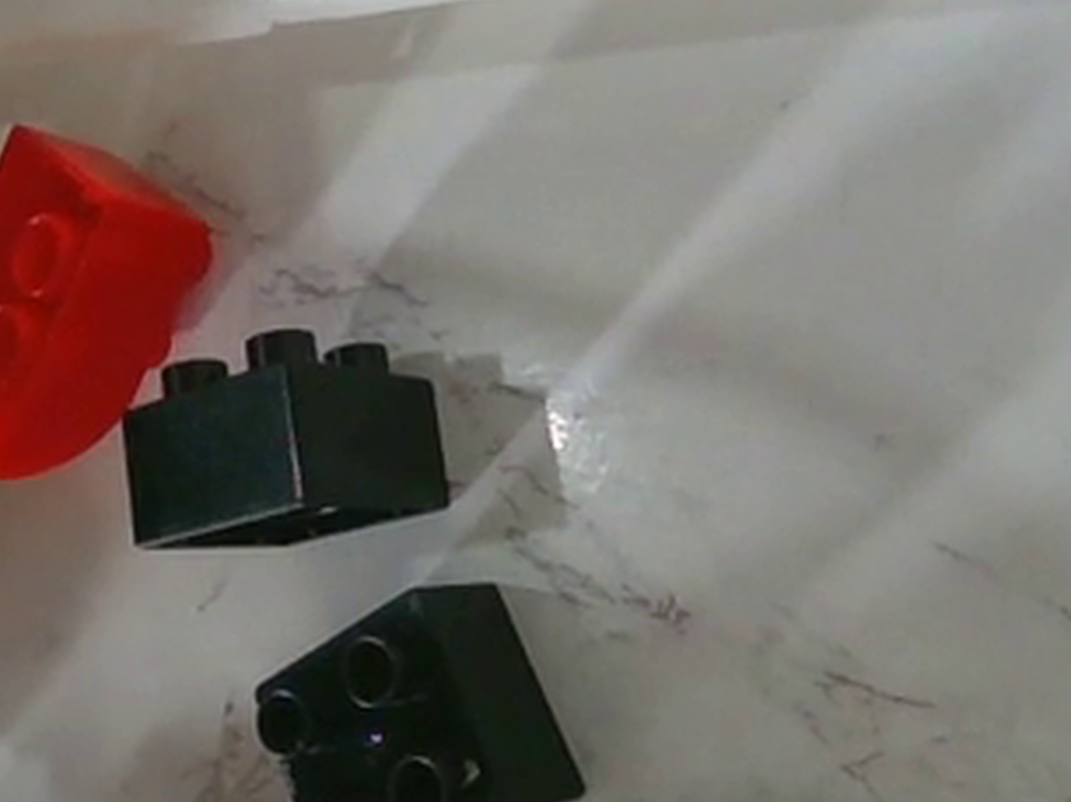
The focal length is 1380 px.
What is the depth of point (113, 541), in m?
0.231
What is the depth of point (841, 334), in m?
0.170
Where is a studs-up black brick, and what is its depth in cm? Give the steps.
Location: (407, 733)
Edges: (292, 790), (532, 676)
Apparent size = √((532 − 292)² + (790 − 676)²) = 266 px
Actual size ≈ 3.5 cm
Depth = focal length × actual size ÷ apparent size = 1380 × 3.5 ÷ 266 = 18.2 cm
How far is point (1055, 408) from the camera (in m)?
0.156
